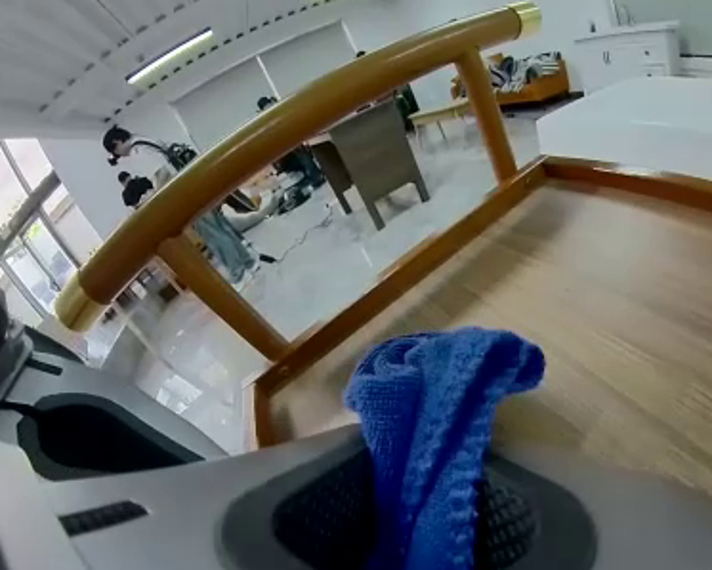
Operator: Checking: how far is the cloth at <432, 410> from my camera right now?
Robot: 7.7 cm
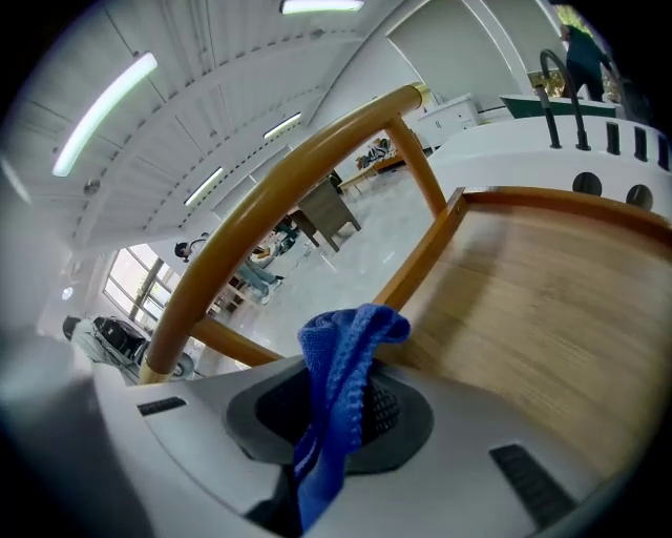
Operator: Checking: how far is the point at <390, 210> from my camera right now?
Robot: 190.1 cm
